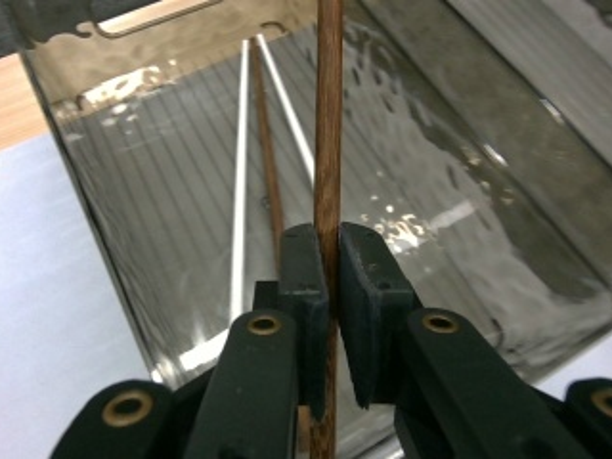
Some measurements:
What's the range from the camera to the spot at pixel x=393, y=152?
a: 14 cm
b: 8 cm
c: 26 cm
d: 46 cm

c

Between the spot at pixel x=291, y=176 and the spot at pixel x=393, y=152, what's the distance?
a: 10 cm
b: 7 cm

b

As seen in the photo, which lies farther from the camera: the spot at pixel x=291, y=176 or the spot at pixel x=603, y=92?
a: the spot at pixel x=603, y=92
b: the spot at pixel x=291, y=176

a

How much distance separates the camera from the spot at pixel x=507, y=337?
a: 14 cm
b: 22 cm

b

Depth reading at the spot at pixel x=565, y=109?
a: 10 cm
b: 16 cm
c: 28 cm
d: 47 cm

c

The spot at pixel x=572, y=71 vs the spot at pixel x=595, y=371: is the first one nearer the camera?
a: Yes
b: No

b

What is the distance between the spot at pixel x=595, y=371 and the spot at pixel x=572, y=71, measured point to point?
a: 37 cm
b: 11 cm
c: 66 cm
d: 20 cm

d

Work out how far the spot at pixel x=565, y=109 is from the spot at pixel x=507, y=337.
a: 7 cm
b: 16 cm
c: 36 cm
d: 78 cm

b

